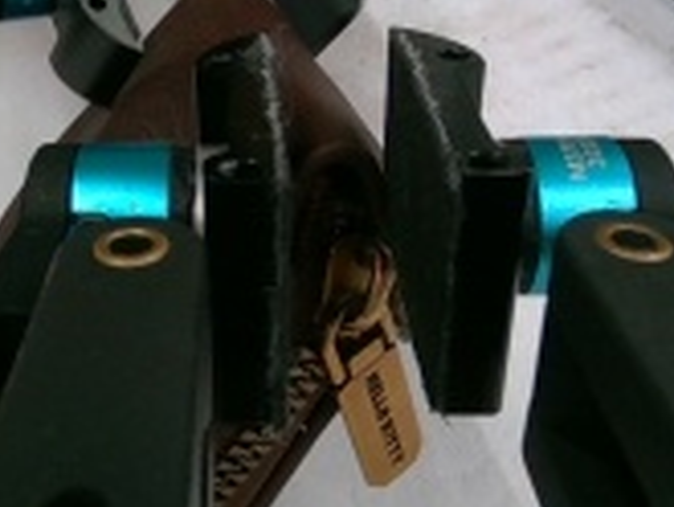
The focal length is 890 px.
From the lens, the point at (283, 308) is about 0.090m away.
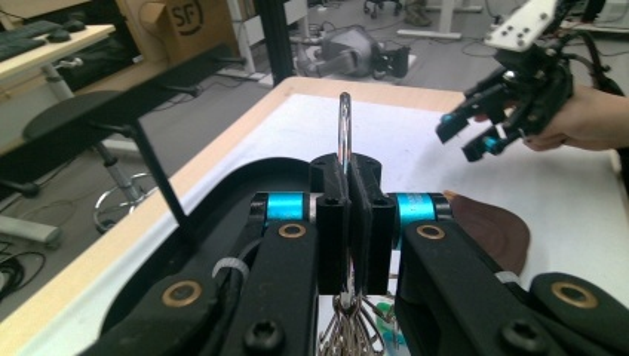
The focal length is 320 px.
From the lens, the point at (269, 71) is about 2.345m away.
